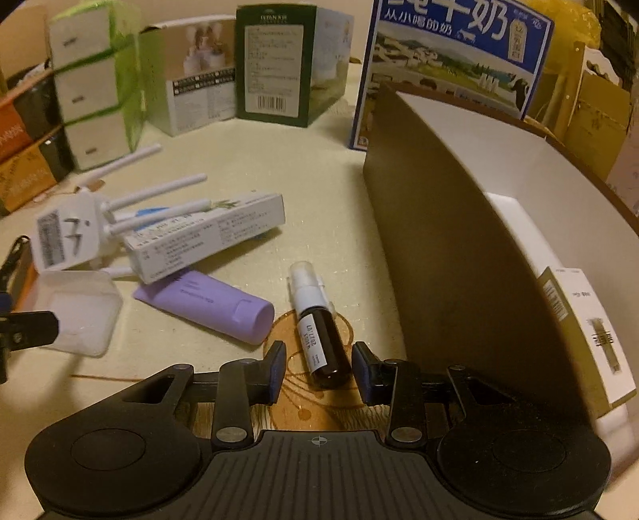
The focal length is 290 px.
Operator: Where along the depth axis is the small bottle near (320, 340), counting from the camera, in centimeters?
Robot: Looks like 16.8 centimeters.
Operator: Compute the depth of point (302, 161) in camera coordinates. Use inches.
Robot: Approximately 13.8 inches.
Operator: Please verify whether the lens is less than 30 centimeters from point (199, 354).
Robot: Yes
